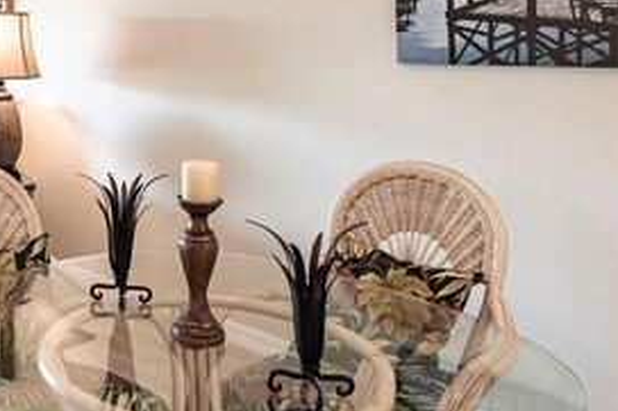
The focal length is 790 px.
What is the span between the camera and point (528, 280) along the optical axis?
2706 mm

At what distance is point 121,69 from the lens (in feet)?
12.1

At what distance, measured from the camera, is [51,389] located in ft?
5.40

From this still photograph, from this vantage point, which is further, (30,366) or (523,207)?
(523,207)

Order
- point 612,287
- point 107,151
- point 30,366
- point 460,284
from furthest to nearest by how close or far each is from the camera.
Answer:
point 107,151
point 612,287
point 460,284
point 30,366

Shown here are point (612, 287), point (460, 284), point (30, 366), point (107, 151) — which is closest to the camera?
point (30, 366)

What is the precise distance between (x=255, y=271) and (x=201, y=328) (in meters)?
0.76

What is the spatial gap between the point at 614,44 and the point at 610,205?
0.48 metres

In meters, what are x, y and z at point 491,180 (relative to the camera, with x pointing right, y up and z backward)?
(0.58, 0.09, -2.71)

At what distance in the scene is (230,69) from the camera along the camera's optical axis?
10.9 feet

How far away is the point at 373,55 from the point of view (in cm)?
289

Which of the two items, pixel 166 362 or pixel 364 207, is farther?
pixel 364 207

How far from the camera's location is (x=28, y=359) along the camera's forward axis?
5.78ft

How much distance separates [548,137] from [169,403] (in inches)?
60.1

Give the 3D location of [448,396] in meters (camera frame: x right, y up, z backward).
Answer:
(0.28, -0.40, -1.78)

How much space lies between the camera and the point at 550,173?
2615 mm

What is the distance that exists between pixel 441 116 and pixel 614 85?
1.78 feet

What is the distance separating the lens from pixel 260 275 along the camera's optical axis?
8.22 feet

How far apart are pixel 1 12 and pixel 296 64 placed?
181 cm

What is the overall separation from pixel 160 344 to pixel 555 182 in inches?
54.1

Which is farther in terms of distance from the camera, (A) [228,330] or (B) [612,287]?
(B) [612,287]

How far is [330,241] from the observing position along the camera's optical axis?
7.18 ft

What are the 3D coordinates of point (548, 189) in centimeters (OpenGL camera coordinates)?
(73, 6, -263)
